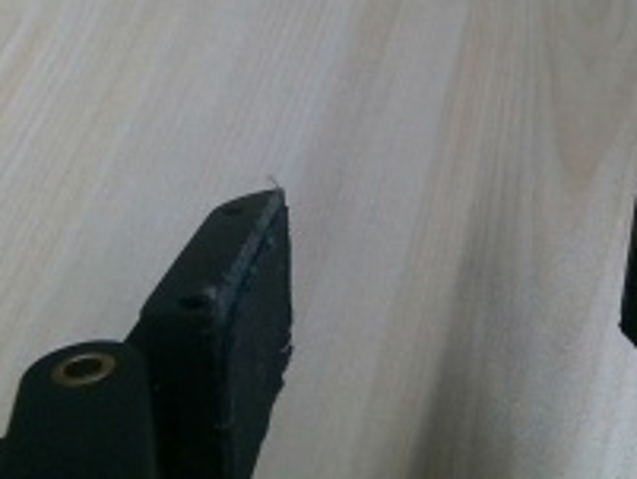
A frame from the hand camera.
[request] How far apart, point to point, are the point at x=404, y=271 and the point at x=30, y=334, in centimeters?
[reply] 8.6 centimeters
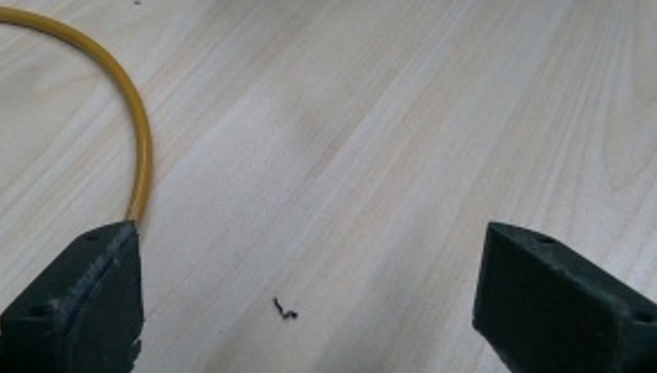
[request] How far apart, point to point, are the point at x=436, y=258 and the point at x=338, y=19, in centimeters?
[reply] 10.3 centimeters
